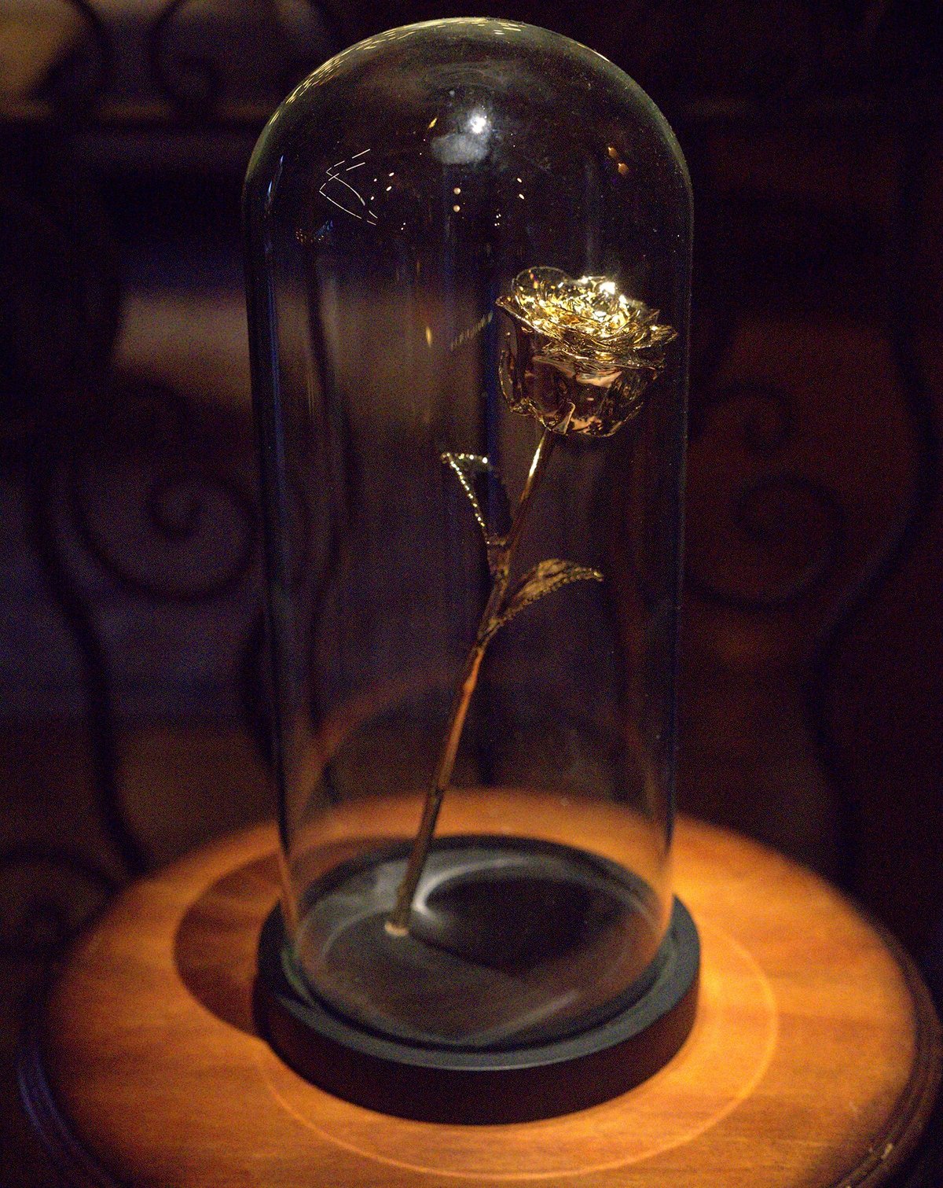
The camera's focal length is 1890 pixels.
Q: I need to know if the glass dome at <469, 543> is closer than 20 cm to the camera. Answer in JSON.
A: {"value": false}
